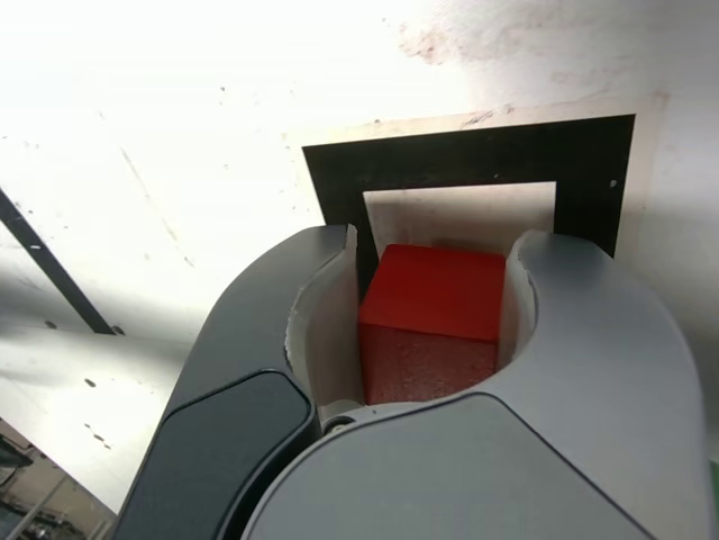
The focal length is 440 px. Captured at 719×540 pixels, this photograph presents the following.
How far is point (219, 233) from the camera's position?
0.187 metres

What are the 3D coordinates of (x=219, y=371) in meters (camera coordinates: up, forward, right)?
(-0.017, 0.076, -0.024)

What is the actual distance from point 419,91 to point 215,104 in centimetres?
7.0

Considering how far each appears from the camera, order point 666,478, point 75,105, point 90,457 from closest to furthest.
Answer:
point 666,478
point 75,105
point 90,457

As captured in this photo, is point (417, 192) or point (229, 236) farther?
point (229, 236)

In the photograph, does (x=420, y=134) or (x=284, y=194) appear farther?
(x=284, y=194)

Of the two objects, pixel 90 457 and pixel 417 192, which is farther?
pixel 90 457

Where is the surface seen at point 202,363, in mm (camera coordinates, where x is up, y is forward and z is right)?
(-17, 78, -27)

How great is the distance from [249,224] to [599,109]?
0.127 metres

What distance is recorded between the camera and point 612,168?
12.2cm

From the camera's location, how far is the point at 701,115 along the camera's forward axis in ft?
0.354

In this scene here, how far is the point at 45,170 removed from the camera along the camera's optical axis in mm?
196

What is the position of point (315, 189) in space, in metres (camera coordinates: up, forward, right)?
(0.029, 0.158, -0.015)

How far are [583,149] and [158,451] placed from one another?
124 millimetres

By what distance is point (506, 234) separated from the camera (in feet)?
0.478

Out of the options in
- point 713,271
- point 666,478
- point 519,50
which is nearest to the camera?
point 666,478

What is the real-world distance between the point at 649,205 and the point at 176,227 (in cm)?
17.8

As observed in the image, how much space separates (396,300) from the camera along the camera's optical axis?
128 millimetres

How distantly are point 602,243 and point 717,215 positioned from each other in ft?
0.095

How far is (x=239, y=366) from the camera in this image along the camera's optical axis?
0.250ft

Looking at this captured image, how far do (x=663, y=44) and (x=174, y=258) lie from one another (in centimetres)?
19.6

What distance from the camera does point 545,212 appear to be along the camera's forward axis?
13.6cm

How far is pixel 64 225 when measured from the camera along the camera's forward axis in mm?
218
